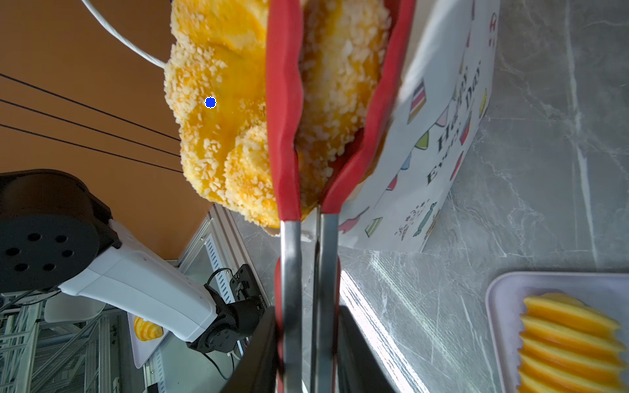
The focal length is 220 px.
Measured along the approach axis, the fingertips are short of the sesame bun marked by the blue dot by 38 mm.
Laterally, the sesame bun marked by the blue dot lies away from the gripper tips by 43 mm to the left.
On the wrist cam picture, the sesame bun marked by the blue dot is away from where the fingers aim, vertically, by 78 mm up.
